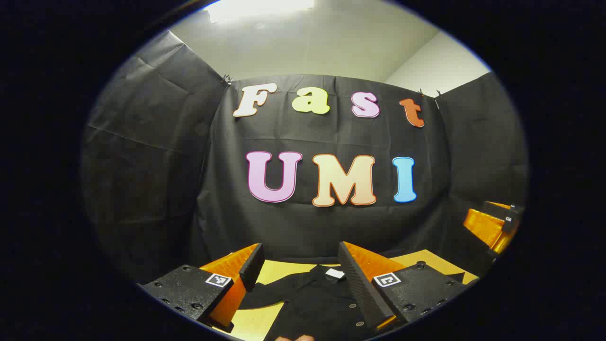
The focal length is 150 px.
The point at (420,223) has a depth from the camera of twenty-seven inches.
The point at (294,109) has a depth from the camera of thirty-four inches.
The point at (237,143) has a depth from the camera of thirty-two inches.
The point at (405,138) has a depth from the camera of thirty inches.
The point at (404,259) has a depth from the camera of twenty inches.
